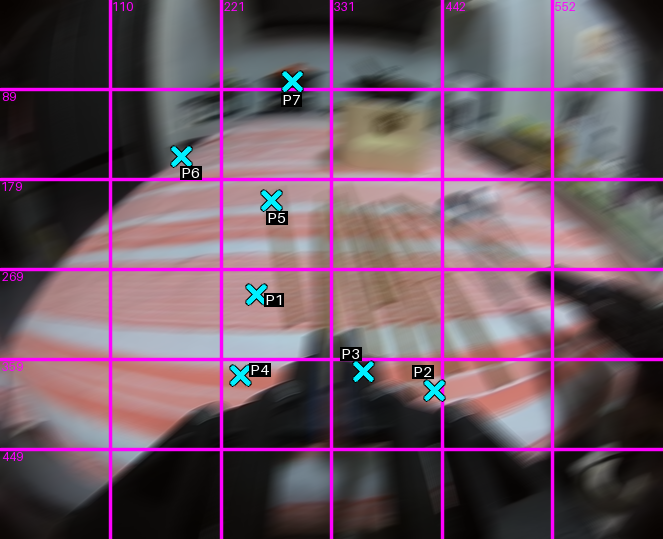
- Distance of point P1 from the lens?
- Somewhere near 0.182 m.
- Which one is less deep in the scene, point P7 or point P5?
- Point P5 is closer to the camera.
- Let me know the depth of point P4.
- Roughly 0.130 m.
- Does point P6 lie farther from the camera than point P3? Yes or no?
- Yes
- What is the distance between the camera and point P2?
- Close to 0.124 m.
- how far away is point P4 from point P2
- Around 0.109 m, point to point.
